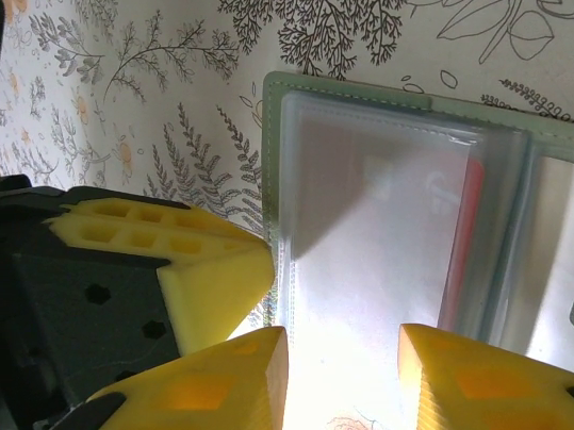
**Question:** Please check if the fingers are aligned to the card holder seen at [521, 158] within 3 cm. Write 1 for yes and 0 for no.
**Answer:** 0

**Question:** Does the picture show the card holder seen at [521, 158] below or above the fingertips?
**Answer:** above

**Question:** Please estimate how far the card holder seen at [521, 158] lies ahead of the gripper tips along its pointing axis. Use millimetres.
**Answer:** 14 mm

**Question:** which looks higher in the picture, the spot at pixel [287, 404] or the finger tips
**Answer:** the finger tips

